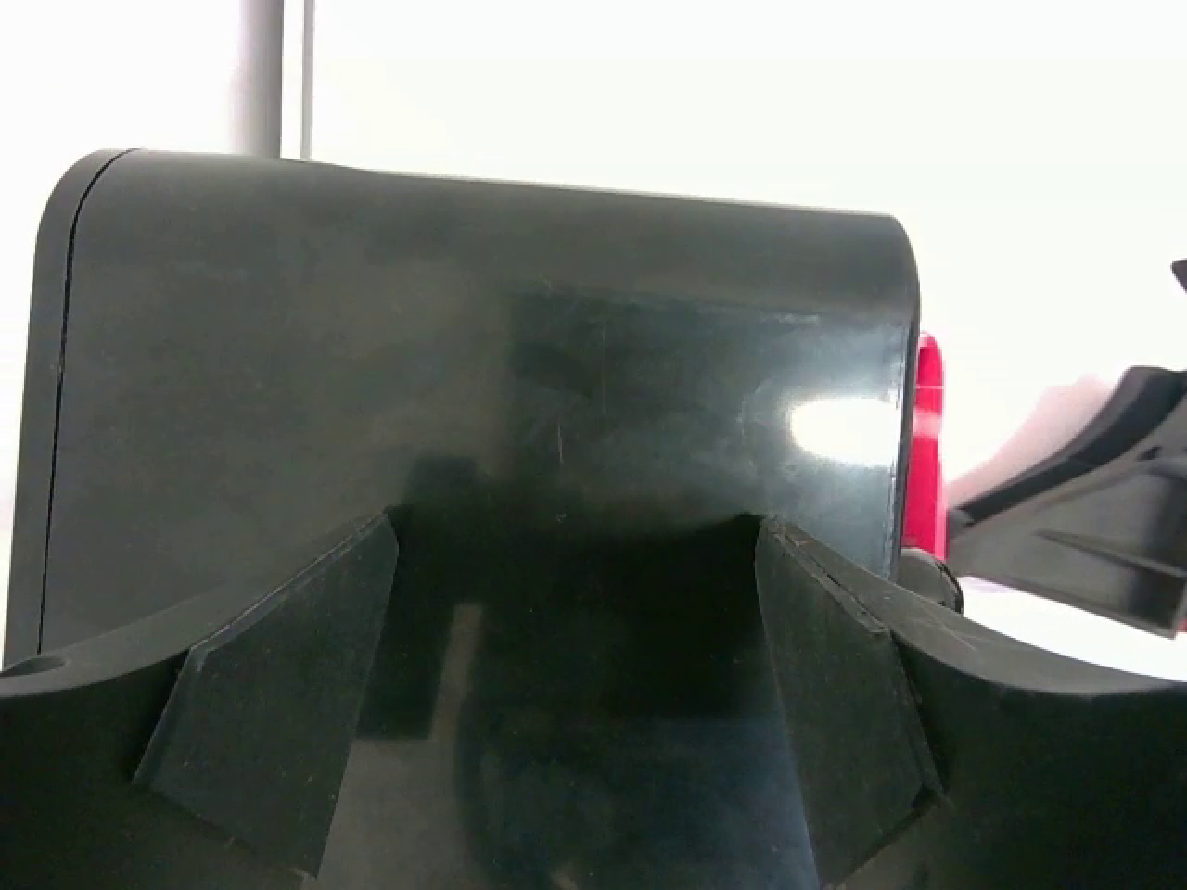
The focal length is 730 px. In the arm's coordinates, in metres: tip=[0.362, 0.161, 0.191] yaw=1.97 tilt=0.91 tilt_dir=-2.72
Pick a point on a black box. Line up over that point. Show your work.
Black box: at (483, 371)
Spot straight below the gripper: (567, 535)
Gap right in the picture ≈ -0.017 m
Gap up in the picture ≈ 0.033 m
Picture right, in the arm's axes = (cos(yaw), sin(yaw)) = (cos(1.97), sin(1.97)) = (-0.389, 0.921)
Picture up, in the arm's axes = (-sin(yaw), cos(yaw)) = (-0.921, -0.389)
Move = gap right · picture right + gap up · picture up = -0.017 · (-0.389, 0.921) + 0.033 · (-0.921, -0.389) = (-0.024, -0.028) m
Target = tip + move = (0.362, 0.161) + (-0.024, -0.028) = (0.338, 0.133) m
Length of the move = √((-0.024)² + (-0.028)²) = 0.037 m
Already lined up (within 0.02 m)? 0.037 ≥ 0.02, so no
